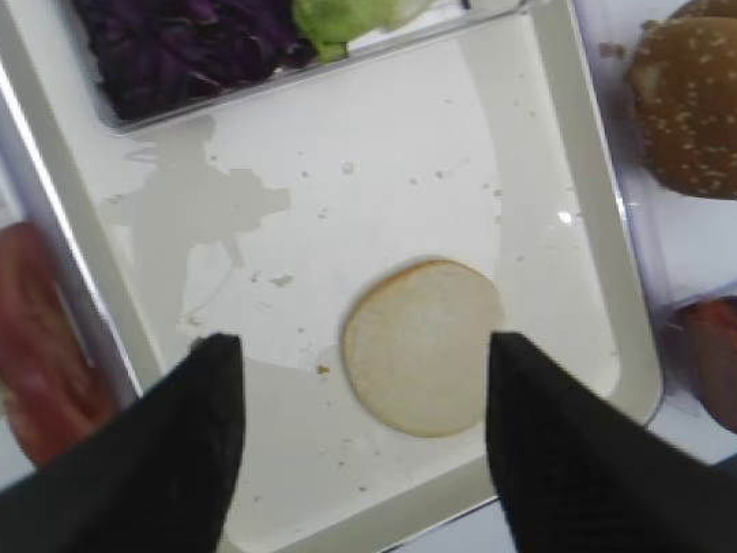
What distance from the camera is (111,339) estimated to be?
0.289 m

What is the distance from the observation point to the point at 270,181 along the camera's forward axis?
1.028ft

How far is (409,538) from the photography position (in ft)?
1.133

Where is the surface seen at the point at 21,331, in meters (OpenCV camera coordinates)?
(-0.122, 0.019, 0.236)

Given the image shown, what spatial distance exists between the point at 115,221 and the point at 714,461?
1.219 feet

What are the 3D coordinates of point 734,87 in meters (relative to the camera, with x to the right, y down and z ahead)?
(0.154, -0.079, 0.279)

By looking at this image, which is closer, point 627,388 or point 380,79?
point 380,79

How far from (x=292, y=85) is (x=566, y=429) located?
0.254 m

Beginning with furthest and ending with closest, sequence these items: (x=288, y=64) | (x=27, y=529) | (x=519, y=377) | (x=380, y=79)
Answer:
(x=380, y=79) → (x=288, y=64) → (x=519, y=377) → (x=27, y=529)

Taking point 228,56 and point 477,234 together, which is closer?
point 228,56

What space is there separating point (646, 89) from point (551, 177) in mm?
64

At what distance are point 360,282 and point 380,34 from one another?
0.121 m

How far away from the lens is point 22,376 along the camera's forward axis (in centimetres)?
24.0

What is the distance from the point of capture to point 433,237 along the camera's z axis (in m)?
0.341

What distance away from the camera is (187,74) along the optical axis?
274 millimetres

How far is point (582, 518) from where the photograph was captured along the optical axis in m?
0.079

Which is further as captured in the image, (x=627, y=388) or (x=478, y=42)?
(x=627, y=388)

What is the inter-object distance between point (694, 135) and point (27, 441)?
30.3 cm

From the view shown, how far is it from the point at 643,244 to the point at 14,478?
0.328 m

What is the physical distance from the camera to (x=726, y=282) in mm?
395

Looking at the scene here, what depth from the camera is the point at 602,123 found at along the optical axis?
1.079 ft

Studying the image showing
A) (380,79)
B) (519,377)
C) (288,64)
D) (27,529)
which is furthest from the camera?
(380,79)

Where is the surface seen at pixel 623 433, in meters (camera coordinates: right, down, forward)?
(0.031, 0.019, 0.084)
